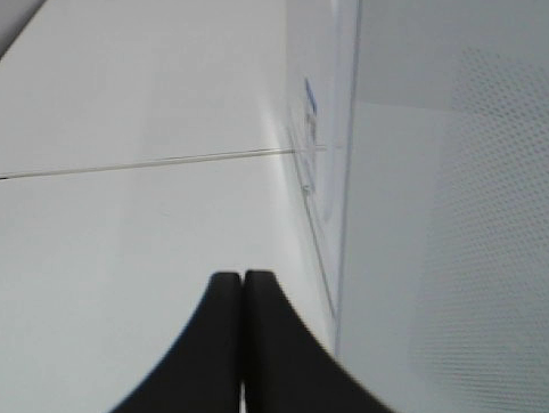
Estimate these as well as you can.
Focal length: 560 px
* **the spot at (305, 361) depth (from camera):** 8.5cm
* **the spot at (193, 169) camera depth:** 53.2cm
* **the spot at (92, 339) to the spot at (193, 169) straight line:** 20.4cm
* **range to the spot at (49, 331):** 38.3cm
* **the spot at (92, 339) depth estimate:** 37.5cm
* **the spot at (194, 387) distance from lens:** 7.7cm
